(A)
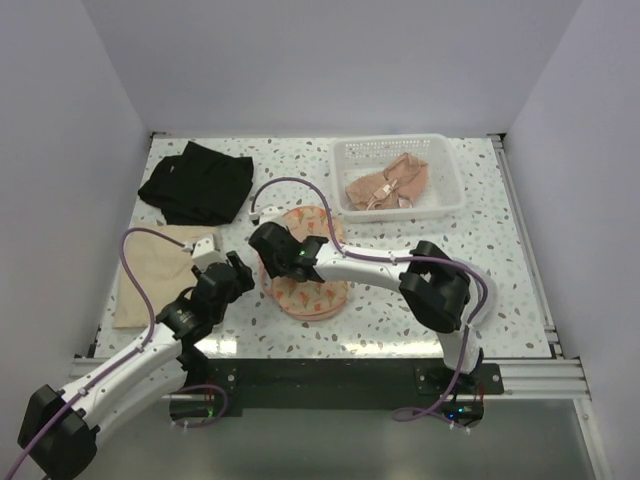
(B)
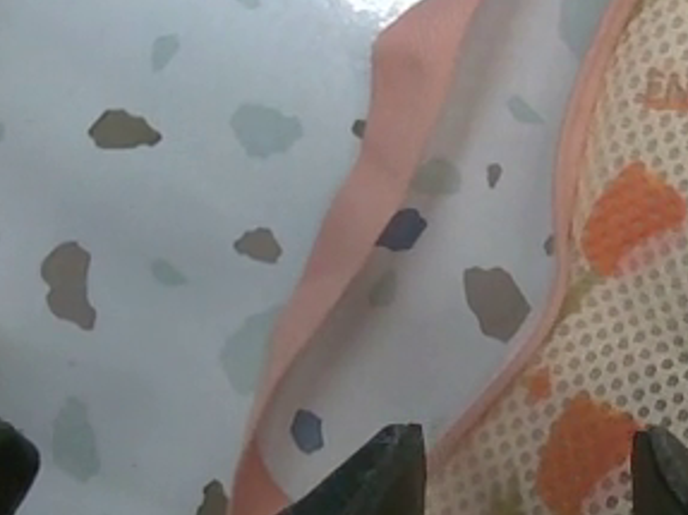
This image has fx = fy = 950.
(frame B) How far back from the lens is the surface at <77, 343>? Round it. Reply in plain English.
About 0.22 m.
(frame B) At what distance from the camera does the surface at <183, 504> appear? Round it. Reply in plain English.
The surface at <183, 504> sits about 0.22 m away.
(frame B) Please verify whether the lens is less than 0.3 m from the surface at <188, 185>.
yep
